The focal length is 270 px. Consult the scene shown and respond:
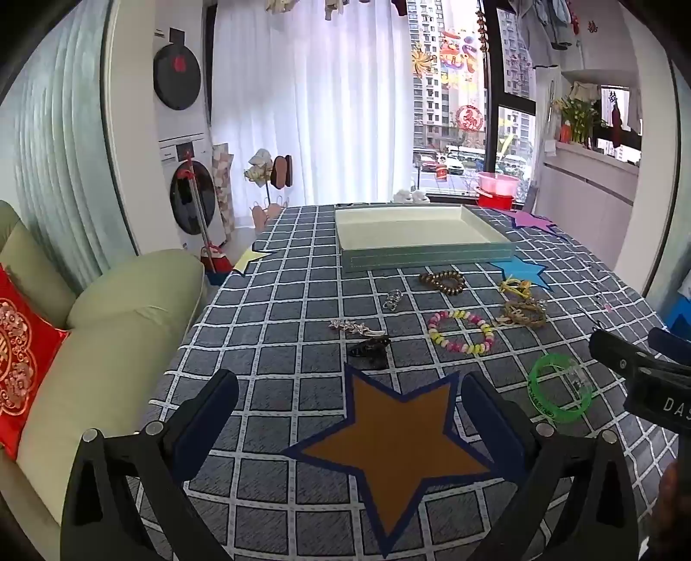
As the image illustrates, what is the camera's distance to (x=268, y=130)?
1712mm

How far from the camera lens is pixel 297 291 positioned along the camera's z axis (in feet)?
1.123

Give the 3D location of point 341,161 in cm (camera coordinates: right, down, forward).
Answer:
(-5.2, -100.9, 183.8)

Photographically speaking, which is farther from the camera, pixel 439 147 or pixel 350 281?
pixel 439 147

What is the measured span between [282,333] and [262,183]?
1963 millimetres

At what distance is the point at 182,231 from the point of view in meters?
1.358

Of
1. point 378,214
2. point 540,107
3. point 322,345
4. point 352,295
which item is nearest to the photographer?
point 322,345

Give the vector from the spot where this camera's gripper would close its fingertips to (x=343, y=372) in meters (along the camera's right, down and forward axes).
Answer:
(-0.004, 0.034, 0.102)

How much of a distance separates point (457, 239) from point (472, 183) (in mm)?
2036

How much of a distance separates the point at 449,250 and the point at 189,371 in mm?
369

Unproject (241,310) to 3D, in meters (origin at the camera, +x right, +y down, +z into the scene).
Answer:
(-0.134, 0.020, 0.315)

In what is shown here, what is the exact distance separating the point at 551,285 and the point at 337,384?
0.354m

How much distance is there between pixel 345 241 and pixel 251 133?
189.0 centimetres

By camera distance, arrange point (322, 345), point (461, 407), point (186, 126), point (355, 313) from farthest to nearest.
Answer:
point (186, 126), point (355, 313), point (322, 345), point (461, 407)

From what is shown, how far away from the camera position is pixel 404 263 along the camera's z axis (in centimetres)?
37.4

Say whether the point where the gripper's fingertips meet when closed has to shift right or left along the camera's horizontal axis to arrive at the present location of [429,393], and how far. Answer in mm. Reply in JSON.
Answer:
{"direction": "right", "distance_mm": 68}

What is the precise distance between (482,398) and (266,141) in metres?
2.200

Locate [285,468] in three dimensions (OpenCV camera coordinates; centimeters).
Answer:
(-4.5, 12.4, 15.7)

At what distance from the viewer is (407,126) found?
1653 mm

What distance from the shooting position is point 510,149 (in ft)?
5.863

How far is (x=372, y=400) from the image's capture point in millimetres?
206

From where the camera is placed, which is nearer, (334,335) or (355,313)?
(334,335)

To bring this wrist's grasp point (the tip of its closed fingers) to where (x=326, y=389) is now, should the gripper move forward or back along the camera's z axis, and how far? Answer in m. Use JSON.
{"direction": "forward", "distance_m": 0.087}

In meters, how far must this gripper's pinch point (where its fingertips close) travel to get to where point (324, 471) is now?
0.093

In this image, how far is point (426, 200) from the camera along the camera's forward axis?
182.7 centimetres

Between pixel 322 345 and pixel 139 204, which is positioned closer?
pixel 322 345

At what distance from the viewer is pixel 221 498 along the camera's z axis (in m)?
0.131
